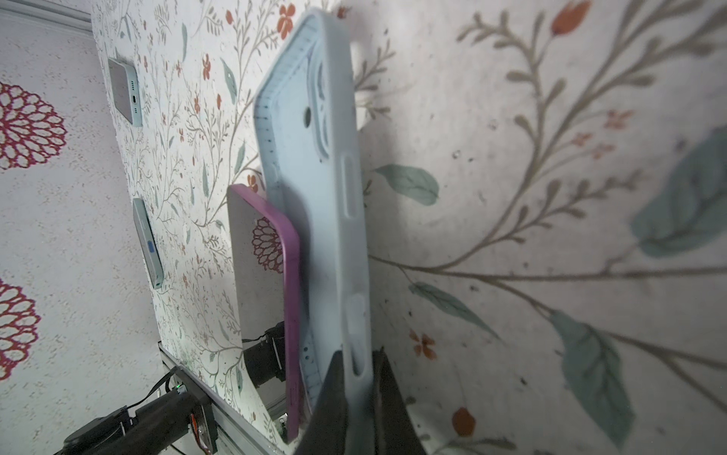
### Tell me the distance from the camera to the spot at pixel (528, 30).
6.2 cm.

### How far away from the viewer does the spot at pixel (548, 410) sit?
7.0 cm.

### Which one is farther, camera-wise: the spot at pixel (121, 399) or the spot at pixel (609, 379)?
The spot at pixel (121, 399).

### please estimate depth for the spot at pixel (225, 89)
17.1 cm.

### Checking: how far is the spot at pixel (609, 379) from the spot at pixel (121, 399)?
85.6 cm.

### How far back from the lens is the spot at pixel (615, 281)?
5.8 cm.

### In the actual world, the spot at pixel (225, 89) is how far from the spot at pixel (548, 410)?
21.9 cm.

